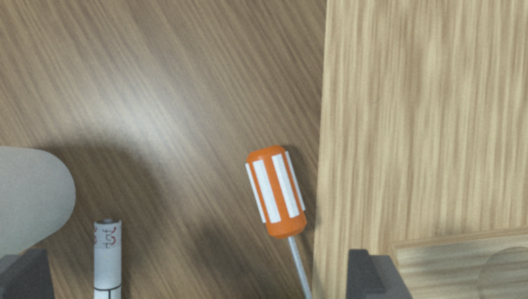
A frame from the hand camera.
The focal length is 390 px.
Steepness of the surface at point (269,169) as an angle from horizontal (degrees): 6 deg
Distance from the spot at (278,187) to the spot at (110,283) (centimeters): 11.1 cm
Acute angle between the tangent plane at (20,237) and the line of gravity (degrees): 6 deg
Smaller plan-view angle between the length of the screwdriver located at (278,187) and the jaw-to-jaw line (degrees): 73 deg
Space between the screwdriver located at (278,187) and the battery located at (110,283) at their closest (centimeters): 8.0 cm
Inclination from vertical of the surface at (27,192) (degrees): 6 deg
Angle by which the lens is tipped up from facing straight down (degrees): 6 deg
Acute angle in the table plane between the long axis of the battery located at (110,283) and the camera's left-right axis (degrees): 89 deg
